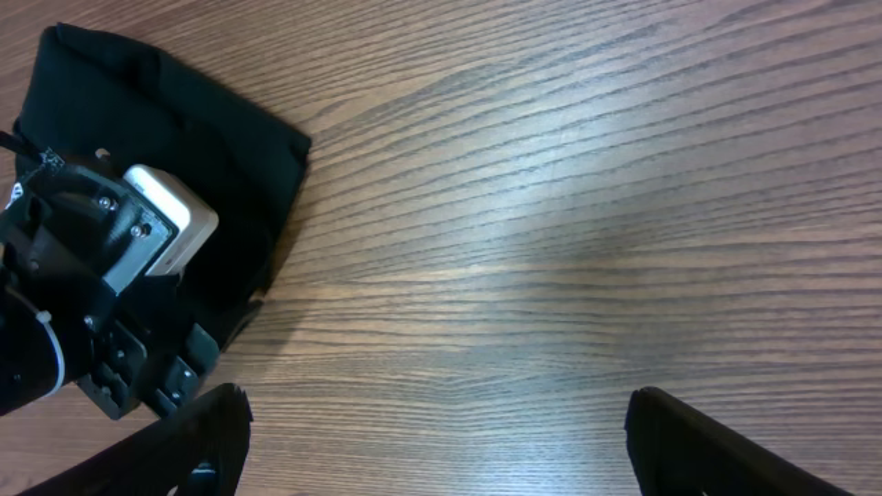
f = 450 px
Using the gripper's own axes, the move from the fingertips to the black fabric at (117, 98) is 0.23 m left, 0.04 m up and 0.26 m forward.
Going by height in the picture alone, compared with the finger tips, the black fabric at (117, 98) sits higher.
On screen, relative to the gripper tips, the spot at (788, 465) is lower.
